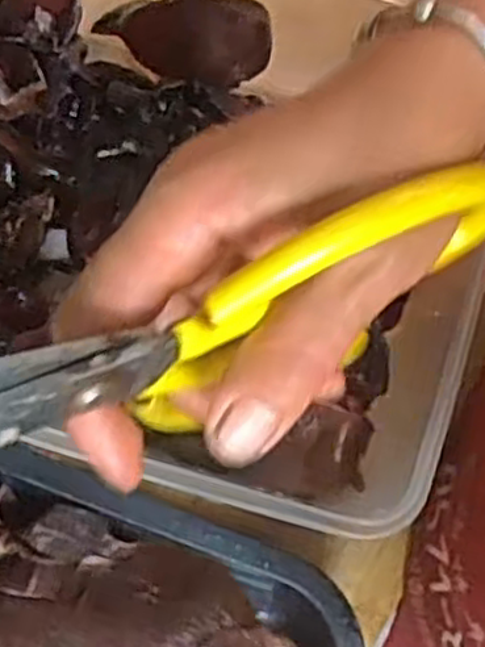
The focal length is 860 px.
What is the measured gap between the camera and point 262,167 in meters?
0.215

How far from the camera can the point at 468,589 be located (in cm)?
32.1

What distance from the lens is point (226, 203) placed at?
21.6cm

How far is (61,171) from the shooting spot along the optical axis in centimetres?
40.6

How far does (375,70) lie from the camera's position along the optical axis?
9.01 inches

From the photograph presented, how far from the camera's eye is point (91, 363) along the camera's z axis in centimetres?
20.0

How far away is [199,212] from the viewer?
0.217 metres

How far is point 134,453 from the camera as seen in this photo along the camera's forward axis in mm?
231

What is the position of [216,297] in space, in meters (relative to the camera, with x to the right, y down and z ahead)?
(-0.007, -0.006, 0.208)

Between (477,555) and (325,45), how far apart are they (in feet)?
0.897

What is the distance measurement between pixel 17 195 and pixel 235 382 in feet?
0.752

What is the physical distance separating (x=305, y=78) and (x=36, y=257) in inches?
7.05

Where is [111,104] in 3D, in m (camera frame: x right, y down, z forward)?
(-0.062, -0.103, 0.398)

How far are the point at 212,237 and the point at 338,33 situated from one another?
277 millimetres

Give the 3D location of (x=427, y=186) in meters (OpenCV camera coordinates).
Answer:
(0.043, -0.033, 0.213)

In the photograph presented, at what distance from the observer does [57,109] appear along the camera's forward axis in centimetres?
40.4
